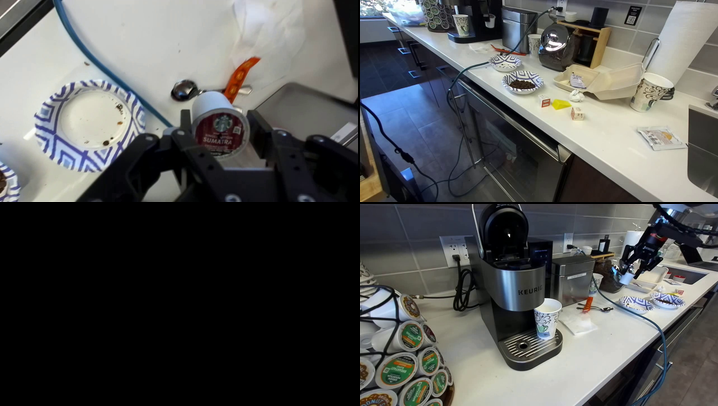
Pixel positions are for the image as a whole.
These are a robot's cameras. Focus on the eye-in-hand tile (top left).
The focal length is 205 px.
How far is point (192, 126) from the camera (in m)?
0.158
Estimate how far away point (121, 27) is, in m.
0.297
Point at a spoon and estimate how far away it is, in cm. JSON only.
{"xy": [184, 89], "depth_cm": 33.9}
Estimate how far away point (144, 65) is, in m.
0.326
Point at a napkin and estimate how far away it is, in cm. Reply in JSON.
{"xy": [268, 39], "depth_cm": 37.1}
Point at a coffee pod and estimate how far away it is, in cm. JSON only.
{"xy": [218, 126], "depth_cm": 15.8}
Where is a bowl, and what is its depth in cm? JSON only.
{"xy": [89, 120], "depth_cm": 33.0}
